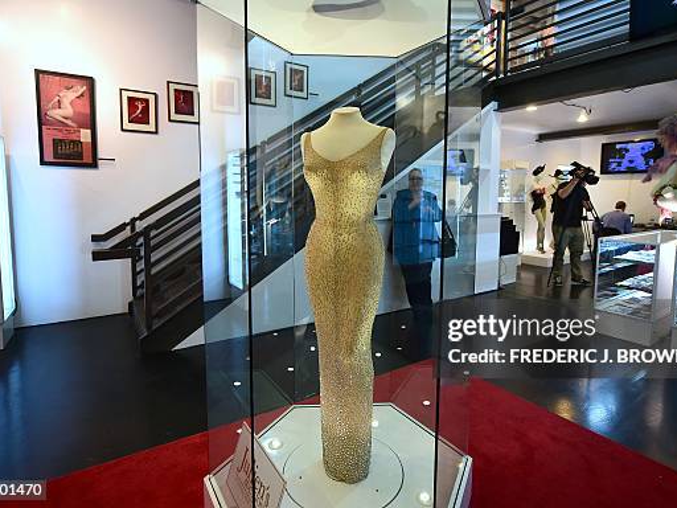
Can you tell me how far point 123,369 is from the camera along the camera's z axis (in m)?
3.10

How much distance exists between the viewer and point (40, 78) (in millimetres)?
3905

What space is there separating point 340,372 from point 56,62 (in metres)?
4.13

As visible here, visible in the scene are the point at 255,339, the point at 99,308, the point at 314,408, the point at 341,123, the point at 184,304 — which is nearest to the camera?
the point at 341,123

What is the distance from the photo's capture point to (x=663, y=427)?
219cm

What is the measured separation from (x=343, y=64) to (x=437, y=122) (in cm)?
64

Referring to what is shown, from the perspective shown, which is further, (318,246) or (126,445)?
(126,445)

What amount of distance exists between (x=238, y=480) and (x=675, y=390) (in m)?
2.78

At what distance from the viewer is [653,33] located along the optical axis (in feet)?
11.3

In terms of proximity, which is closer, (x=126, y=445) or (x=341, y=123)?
(x=341, y=123)

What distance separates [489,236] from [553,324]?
1529mm

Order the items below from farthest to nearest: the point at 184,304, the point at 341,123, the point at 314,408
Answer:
the point at 184,304, the point at 314,408, the point at 341,123

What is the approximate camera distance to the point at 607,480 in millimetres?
1780

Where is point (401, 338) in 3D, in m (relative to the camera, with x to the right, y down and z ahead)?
(0.48, 0.64, 3.23)

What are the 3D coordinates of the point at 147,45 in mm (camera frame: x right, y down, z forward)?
(-1886, -2066, 4355)

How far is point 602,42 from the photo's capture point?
396 centimetres

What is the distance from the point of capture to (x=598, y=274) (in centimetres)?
360

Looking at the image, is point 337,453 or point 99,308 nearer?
point 337,453

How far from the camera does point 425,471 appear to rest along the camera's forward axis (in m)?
1.55

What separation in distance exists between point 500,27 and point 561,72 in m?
1.28

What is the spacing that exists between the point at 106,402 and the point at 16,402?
0.50 meters

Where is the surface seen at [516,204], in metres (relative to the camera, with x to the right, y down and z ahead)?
(3.28, -0.91, 7.73)

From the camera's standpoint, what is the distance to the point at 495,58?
5.36 meters
